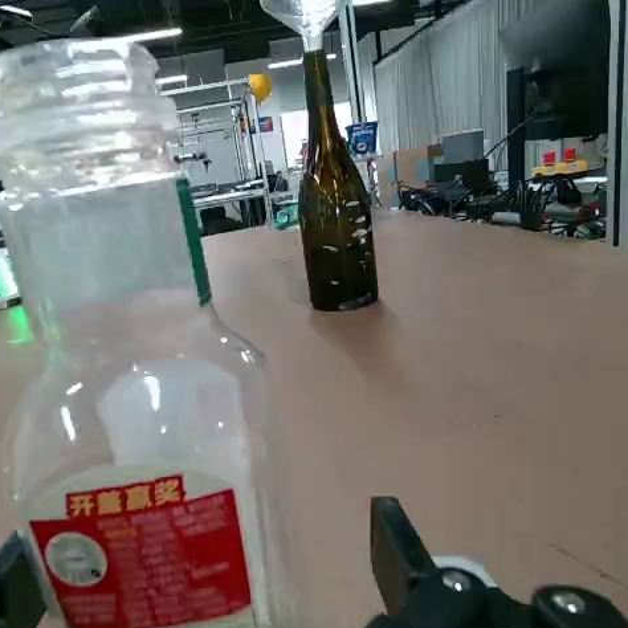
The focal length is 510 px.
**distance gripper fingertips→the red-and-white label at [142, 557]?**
About 5.7 cm.

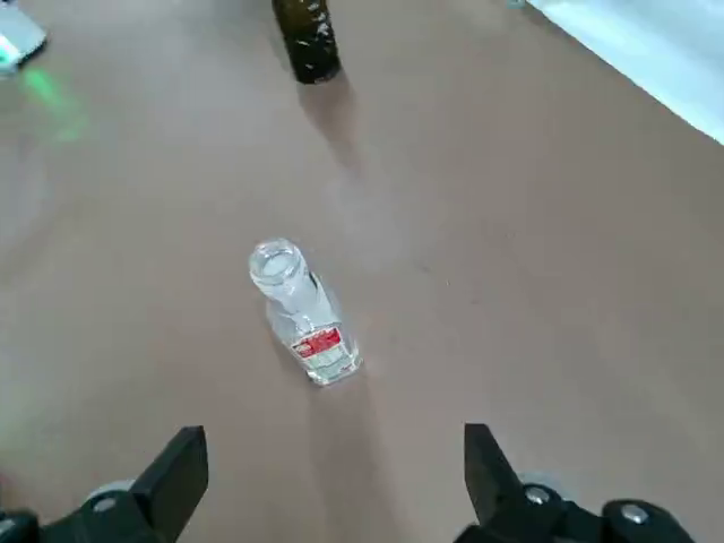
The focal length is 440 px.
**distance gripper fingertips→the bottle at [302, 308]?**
About 20.3 cm.

